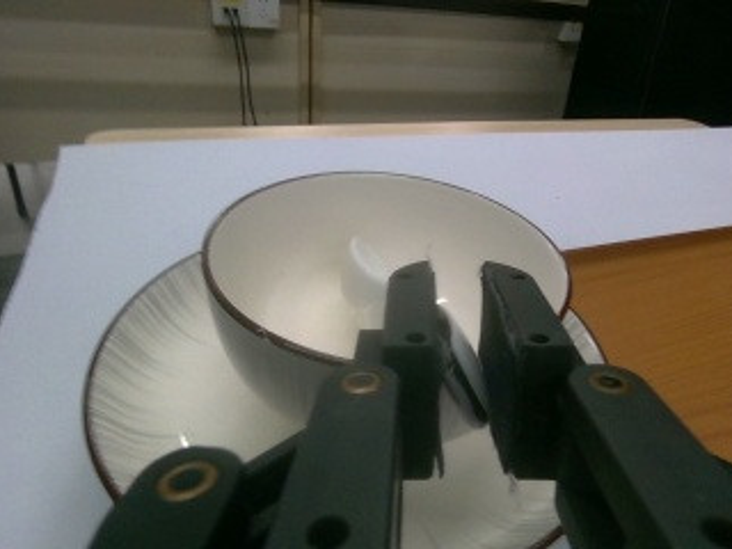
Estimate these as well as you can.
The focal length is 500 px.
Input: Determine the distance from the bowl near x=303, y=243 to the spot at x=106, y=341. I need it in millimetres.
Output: ~76 millimetres.
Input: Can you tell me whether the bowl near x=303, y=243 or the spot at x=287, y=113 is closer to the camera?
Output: The bowl near x=303, y=243.
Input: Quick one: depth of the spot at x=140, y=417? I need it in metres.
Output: ~0.167 metres.
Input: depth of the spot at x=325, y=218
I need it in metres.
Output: ~0.204 metres.
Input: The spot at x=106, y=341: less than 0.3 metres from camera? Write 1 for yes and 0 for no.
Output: 1
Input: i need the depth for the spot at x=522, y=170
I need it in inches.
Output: ~16.5 inches.
